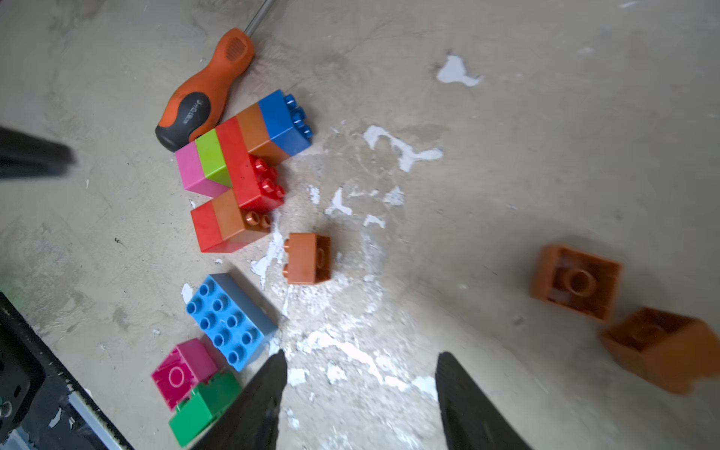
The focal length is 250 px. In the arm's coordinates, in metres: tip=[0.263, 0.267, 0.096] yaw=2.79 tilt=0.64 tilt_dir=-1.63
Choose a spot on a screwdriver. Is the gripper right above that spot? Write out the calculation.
Screwdriver: pixel (196, 105)
Going straight down, the gripper lands at: (385, 319)
Gap right in the image: about -0.147 m
Gap up in the image: about 0.152 m
Image right, in the arm's axes = (cos(yaw), sin(yaw)) = (cos(2.79), sin(2.79)) = (-0.939, 0.344)
Image up, in the arm's axes = (-sin(yaw), cos(yaw)) = (-0.344, -0.939)
Move = gap right * image right + gap up * image up = -0.147 * (-0.939, 0.344) + 0.152 * (-0.344, -0.939) = (0.086, -0.193) m
New position = tip + move = (0.263, 0.267) + (0.086, -0.193) = (0.349, 0.074) m
Length of the move = sqrt(0.086^2 + (-0.193)^2) = 0.211 m
Lined up (within 0.02 m)? 0.211 >= 0.02, so no
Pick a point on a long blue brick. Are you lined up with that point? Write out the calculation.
Long blue brick: pixel (238, 329)
Going straight down, the gripper lands at: (385, 319)
Gap right in the image: about -0.104 m
Gap up in the image: about -0.008 m
Image right, in the arm's axes = (cos(yaw), sin(yaw)) = (cos(2.79), sin(2.79)) = (-0.939, 0.344)
Image up, in the arm's axes = (-sin(yaw), cos(yaw)) = (-0.344, -0.939)
Move = gap right * image right + gap up * image up = -0.104 * (-0.939, 0.344) + (-0.008) * (-0.344, -0.939) = (0.100, -0.028) m
New position = tip + move = (0.263, 0.267) + (0.100, -0.028) = (0.363, 0.239) m
Length of the move = sqrt(0.100^2 + (-0.028)^2) = 0.104 m
Lined up (within 0.02 m)? 0.104 >= 0.02, so no
